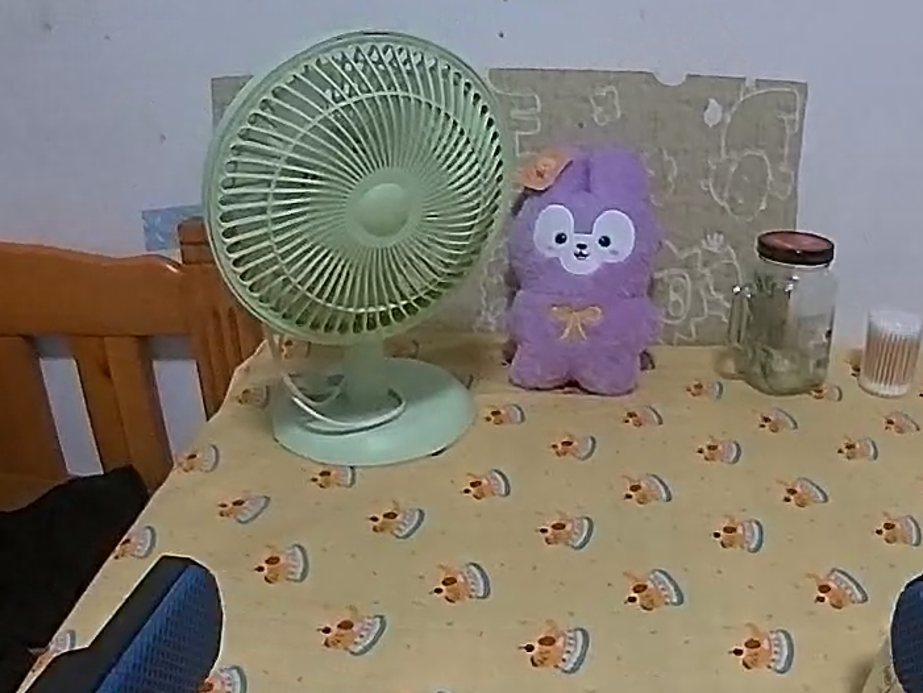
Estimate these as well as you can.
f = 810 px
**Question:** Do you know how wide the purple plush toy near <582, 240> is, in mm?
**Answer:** I'd say 126mm.

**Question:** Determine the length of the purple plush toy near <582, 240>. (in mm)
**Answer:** Maybe 225mm.

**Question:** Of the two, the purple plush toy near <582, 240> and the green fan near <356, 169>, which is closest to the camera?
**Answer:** Closer: the green fan

